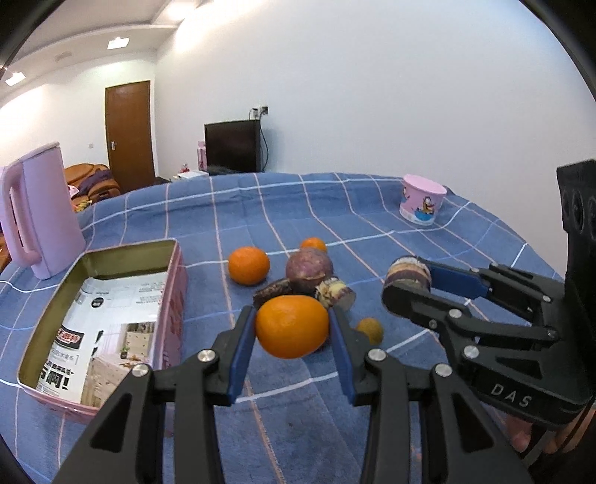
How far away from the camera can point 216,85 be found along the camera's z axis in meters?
1.70

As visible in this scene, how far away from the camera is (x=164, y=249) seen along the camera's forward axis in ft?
0.77

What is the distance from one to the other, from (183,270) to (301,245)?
14.5cm

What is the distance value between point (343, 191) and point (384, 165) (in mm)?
821

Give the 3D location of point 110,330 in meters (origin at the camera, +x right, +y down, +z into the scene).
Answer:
(-0.183, 0.077, 0.167)

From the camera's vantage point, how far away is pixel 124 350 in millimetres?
153

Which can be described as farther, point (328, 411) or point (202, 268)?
point (202, 268)

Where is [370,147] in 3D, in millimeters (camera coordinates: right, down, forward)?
(433, -587, 1092)

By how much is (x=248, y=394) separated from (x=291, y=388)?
3.2 centimetres

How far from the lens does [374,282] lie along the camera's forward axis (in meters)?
0.26

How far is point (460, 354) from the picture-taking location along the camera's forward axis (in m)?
0.07

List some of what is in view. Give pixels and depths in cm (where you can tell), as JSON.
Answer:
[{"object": "purple round fruit", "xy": [308, 268], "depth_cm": 21.5}, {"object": "small yellow fruit", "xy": [369, 329]}, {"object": "pink kettle", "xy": [39, 208]}, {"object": "open pink tin", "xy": [175, 298], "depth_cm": 18.5}, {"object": "pink cartoon mug", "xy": [422, 204], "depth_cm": 39.6}]

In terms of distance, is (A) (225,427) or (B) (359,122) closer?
(A) (225,427)

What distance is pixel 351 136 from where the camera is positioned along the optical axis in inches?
44.99

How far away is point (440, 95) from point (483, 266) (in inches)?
37.08

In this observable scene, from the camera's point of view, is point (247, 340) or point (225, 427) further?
point (225, 427)

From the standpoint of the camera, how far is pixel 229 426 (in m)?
0.12

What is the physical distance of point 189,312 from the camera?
0.21 meters
